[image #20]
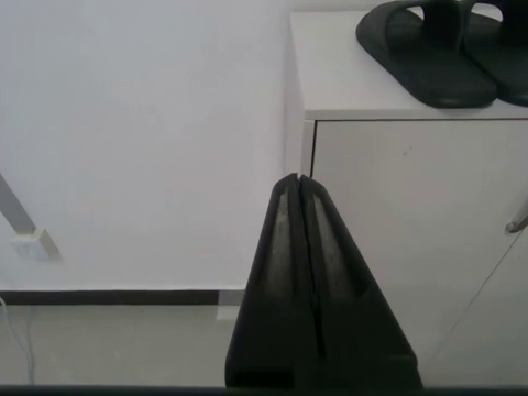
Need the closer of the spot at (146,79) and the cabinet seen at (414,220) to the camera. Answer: The cabinet seen at (414,220)
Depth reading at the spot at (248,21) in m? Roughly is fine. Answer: 0.45 meters
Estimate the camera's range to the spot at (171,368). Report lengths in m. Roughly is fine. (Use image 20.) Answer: 0.76 meters
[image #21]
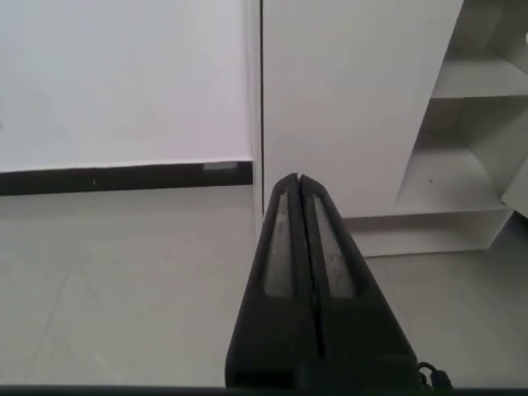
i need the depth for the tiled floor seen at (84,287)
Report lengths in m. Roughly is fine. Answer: 0.62 meters
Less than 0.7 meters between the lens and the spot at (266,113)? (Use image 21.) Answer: Yes
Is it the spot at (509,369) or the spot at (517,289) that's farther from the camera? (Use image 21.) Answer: The spot at (517,289)
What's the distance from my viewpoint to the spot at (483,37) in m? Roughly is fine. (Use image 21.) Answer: 0.63 meters
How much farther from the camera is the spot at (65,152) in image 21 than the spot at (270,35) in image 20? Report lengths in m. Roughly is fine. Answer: 0.25 meters
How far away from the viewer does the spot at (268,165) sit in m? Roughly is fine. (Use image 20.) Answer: 0.59 meters
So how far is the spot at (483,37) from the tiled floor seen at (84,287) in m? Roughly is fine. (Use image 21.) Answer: 0.83 meters
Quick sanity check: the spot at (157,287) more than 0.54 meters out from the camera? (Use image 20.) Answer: Yes
